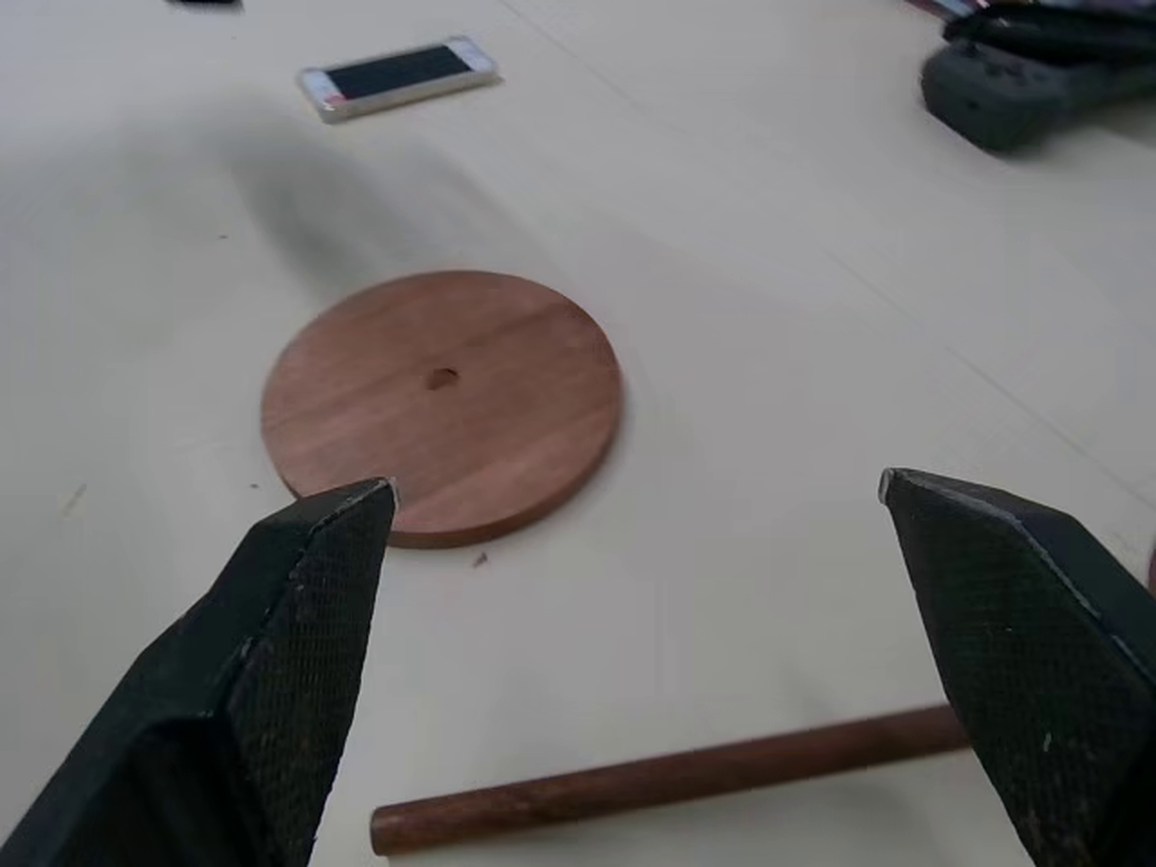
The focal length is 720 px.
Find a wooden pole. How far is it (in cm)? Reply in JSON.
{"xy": [539, 811], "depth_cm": 17.7}
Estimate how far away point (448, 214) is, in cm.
36.1
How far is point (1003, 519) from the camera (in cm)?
7.6
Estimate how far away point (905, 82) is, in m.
0.458
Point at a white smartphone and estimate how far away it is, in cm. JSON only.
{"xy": [344, 91], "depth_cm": 43.7}
